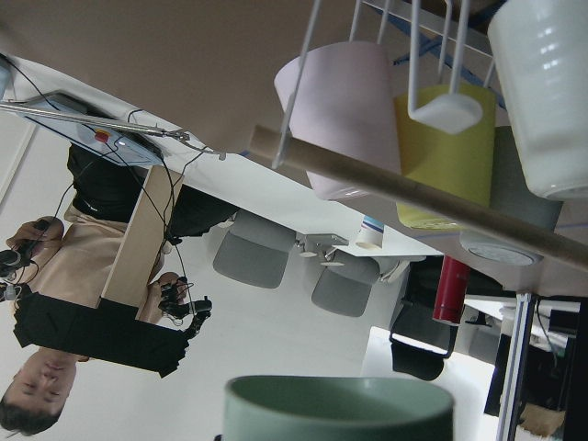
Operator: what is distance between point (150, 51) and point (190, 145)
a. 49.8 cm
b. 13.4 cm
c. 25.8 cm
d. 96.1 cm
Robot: a.
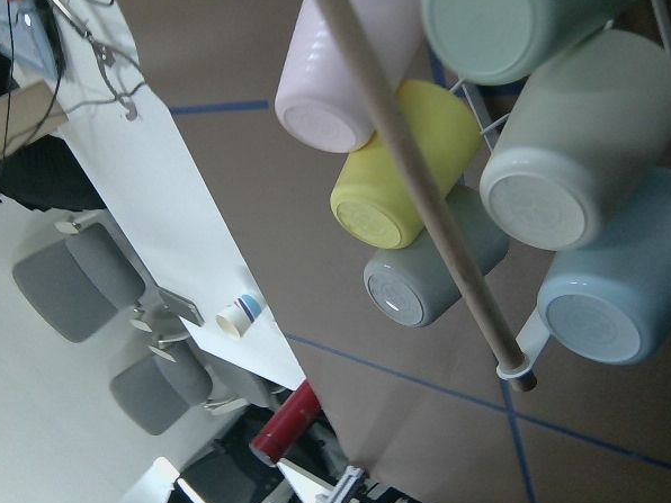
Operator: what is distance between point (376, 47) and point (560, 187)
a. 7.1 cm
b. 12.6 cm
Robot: b.
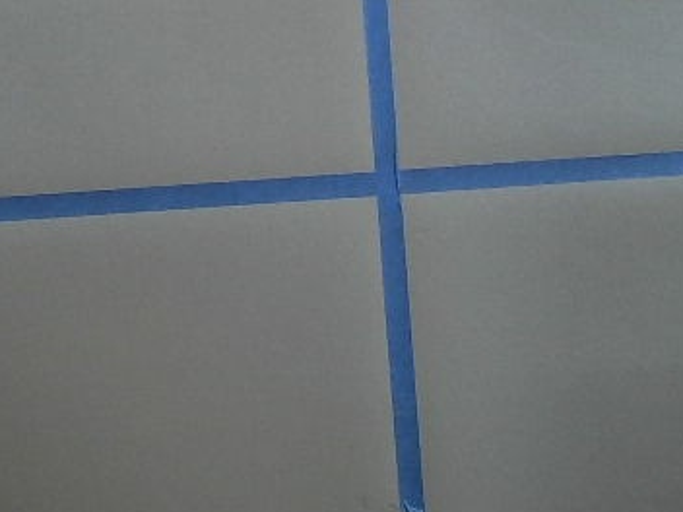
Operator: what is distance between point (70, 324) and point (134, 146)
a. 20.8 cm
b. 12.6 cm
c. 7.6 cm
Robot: c.
